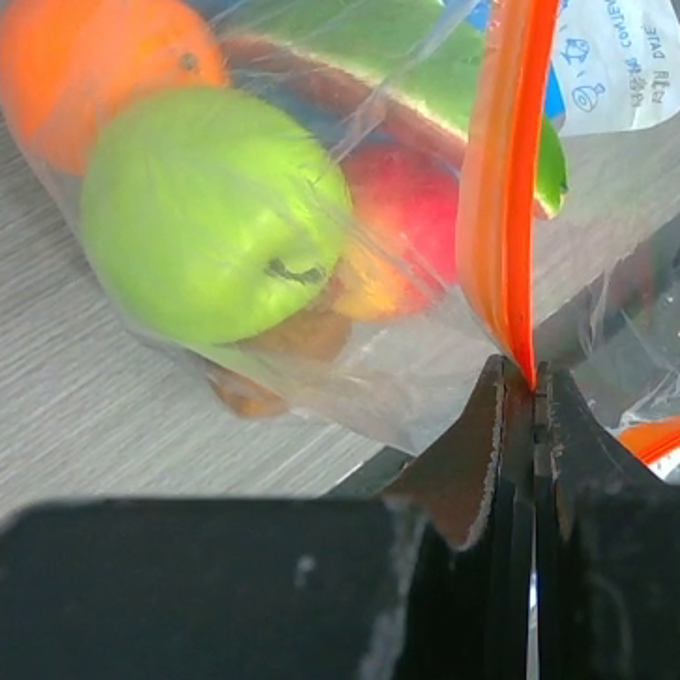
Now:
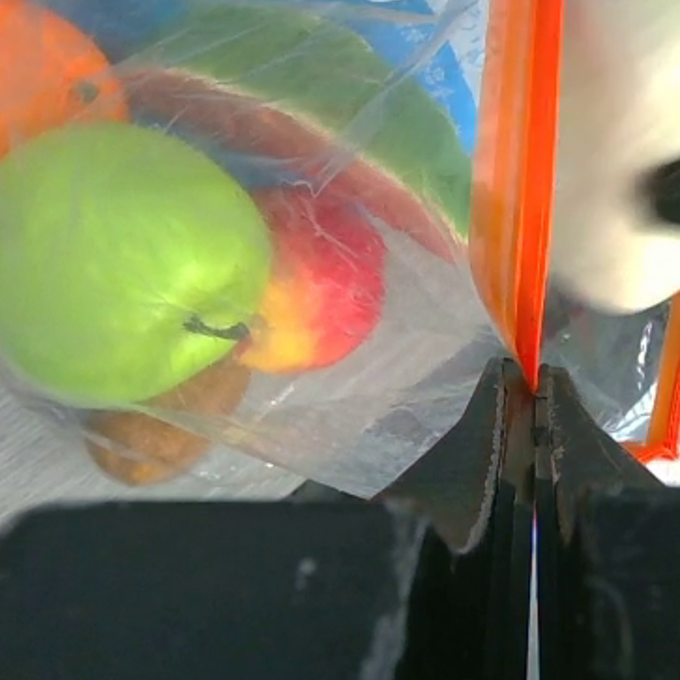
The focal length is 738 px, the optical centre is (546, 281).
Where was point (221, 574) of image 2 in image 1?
on the gripper
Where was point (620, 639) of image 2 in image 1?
on the gripper
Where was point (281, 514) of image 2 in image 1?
on the gripper
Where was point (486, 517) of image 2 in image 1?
on the gripper
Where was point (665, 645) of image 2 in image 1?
on the gripper
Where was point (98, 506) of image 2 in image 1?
on the gripper
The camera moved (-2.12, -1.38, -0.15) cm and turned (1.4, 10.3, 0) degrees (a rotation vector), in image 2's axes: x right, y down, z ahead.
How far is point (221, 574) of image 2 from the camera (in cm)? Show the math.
Same point in image 1: it moves with the camera, so can't triangulate
Estimated depth ≈ 3.2 cm
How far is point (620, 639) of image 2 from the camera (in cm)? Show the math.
Same point in image 1: it moves with the camera, so can't triangulate
Estimated depth ≈ 3.1 cm
